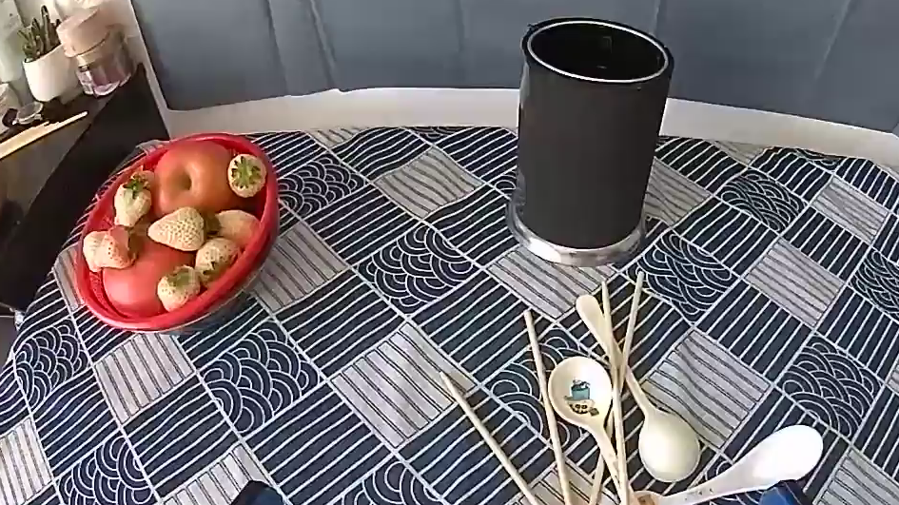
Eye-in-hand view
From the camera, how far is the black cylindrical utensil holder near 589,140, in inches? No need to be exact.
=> 15 in
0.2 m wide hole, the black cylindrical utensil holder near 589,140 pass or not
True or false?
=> true
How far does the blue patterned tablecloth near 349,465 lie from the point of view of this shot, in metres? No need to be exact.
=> 0.35 m
